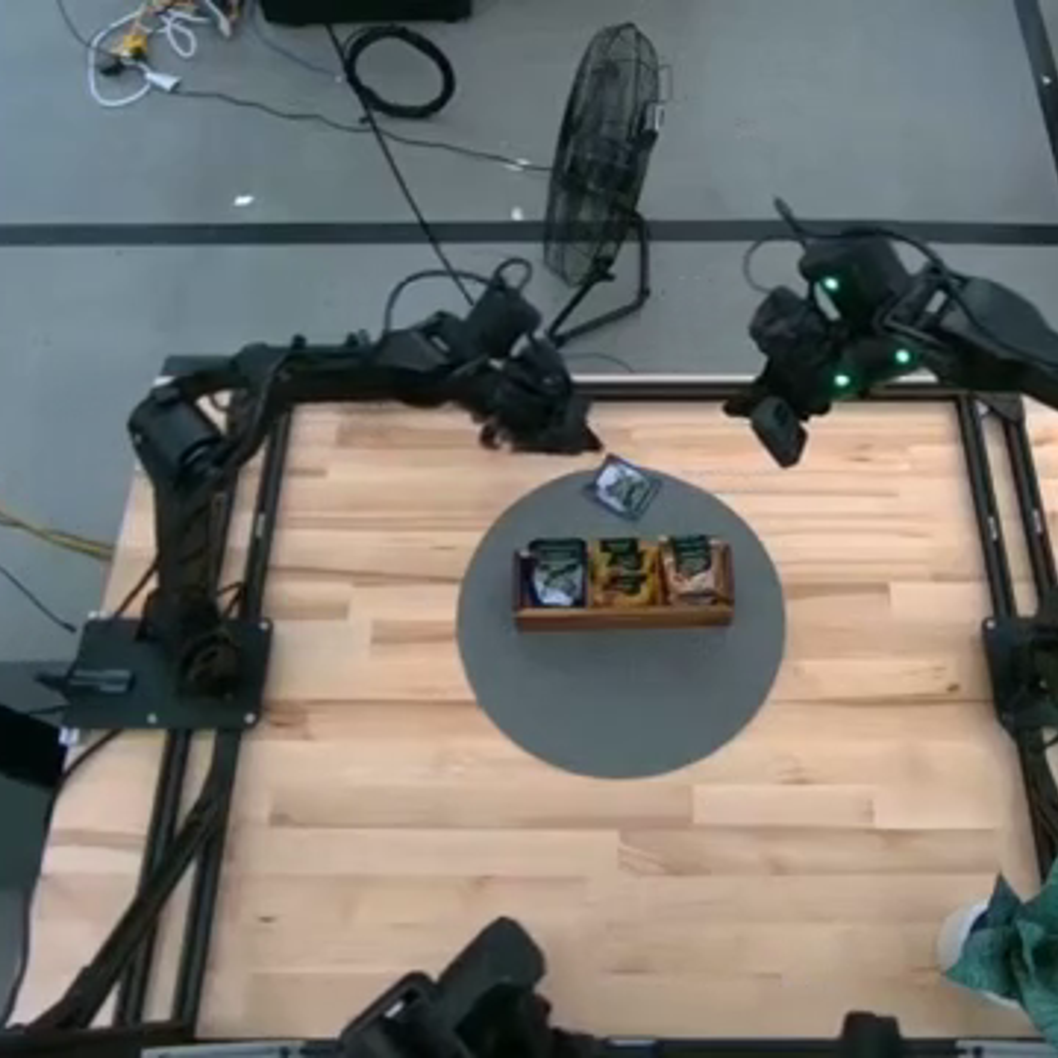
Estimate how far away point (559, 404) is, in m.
0.985
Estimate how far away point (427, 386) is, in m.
0.896
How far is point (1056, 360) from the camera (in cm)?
68.6
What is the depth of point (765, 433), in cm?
78.5
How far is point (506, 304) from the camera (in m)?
0.939
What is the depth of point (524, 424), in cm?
101.8
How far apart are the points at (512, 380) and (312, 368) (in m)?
0.259
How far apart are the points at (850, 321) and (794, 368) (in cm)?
6.7
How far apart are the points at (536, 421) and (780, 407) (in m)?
0.324
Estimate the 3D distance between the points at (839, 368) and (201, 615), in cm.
63.6
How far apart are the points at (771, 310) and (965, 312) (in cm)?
16.0
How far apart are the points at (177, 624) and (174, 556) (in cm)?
9.4
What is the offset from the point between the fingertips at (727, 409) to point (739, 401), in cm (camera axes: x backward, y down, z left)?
2.9, -0.5, -0.8
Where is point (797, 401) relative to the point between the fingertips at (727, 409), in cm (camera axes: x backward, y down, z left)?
8.5, 0.3, -5.2
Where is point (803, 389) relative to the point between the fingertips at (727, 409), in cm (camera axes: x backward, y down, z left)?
8.6, -0.7, -5.7
